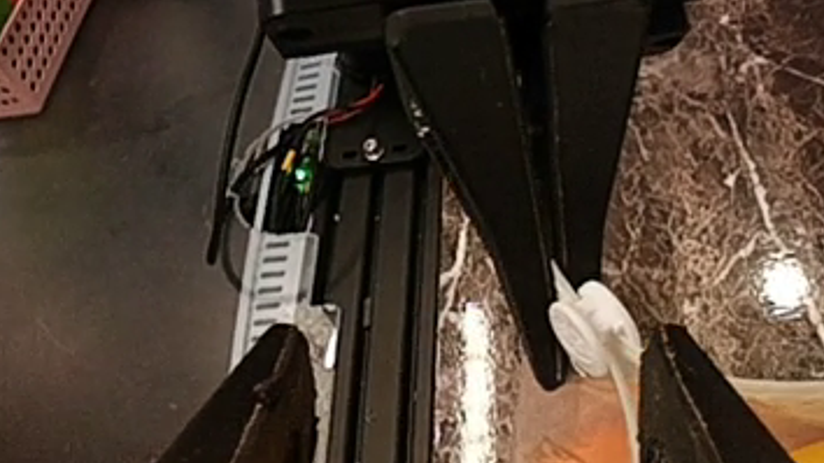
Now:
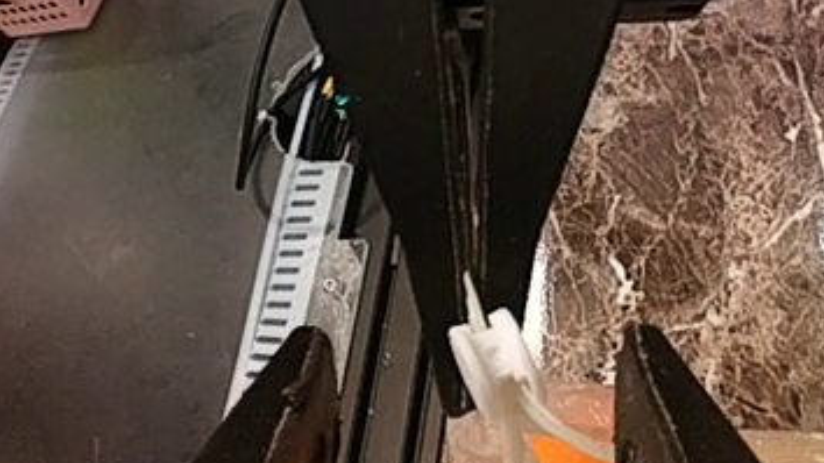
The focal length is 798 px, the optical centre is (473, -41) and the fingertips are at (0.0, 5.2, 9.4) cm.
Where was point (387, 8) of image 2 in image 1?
[469, 55]
